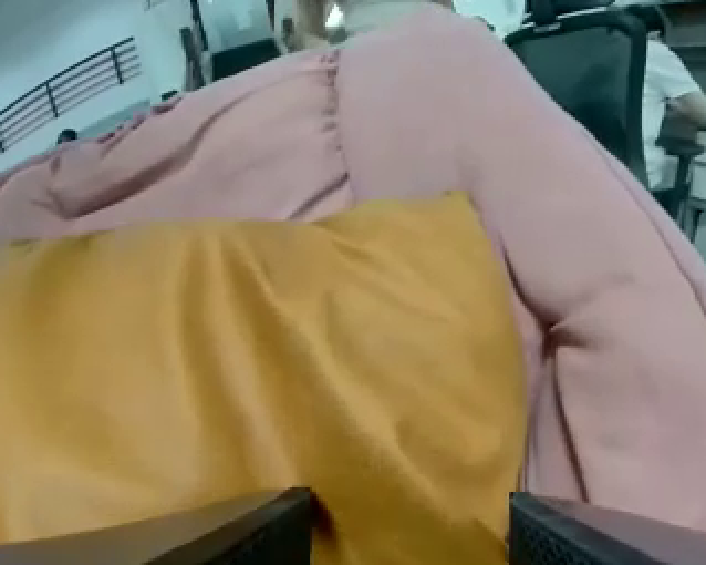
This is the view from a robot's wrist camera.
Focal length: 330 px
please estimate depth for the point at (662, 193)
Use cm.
90.7 cm.
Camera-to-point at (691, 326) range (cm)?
10.4 cm.
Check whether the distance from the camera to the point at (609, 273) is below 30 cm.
Yep.
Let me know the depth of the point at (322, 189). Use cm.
27.6 cm.
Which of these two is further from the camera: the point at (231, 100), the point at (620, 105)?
The point at (620, 105).
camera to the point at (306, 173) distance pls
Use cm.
27.2 cm.
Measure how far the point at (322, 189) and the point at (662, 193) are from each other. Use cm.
131.3 cm.
